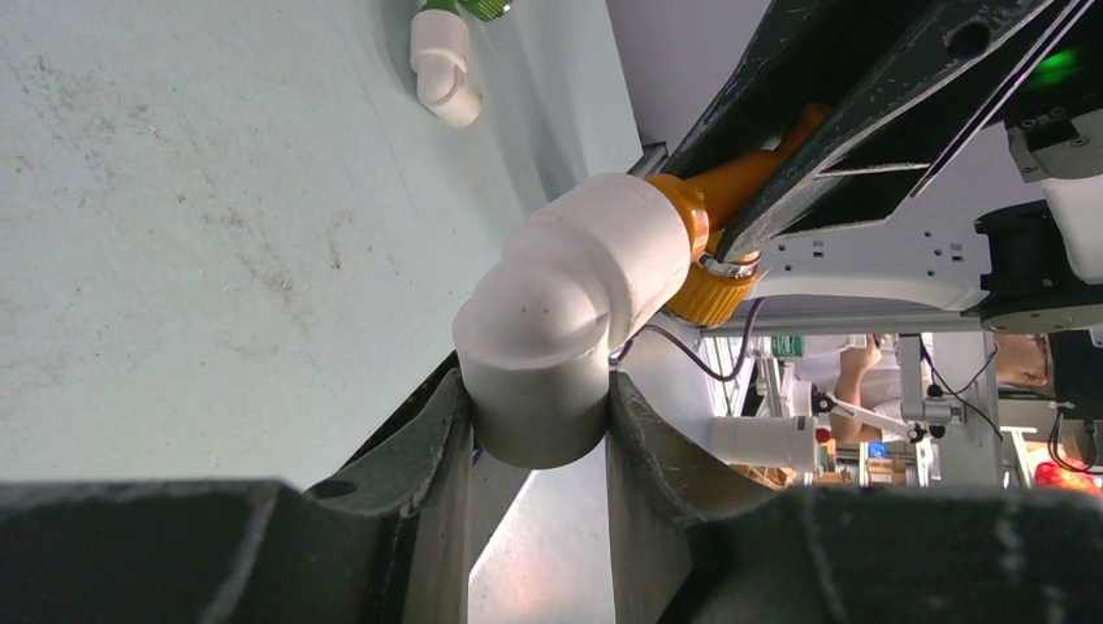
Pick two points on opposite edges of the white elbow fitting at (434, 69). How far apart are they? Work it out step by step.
True size ≈ 3.3 cm
Edge pixels: (417, 74), (466, 63)
Apparent size = √((466 − 417)² + (74 − 63)²) = 50 px
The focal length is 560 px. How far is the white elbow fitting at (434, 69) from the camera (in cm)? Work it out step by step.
Depth = focal length × true size / apparent size = 560 × 3.3 / 50 = 37.0 cm
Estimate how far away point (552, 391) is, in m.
0.11
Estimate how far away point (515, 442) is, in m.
0.12
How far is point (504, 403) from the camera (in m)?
0.12
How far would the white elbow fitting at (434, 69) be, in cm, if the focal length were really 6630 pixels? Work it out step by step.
Depth = focal length × true size / apparent size = 6630 × 3.3 / 50 = 437.6 cm
